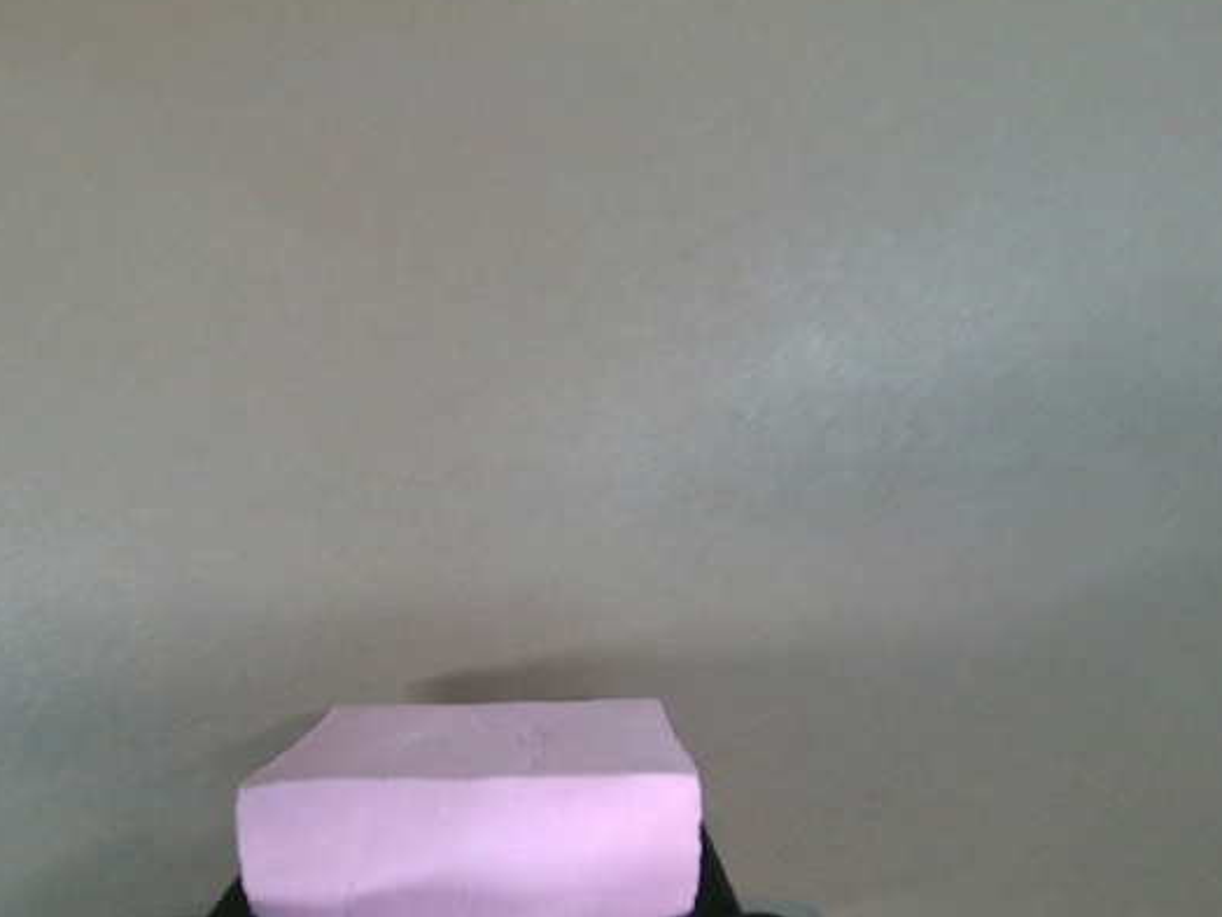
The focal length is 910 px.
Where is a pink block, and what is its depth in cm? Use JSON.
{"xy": [469, 876], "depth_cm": 11.7}
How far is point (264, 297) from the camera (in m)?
0.198
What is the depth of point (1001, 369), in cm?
20.6
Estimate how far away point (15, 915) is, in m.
0.191
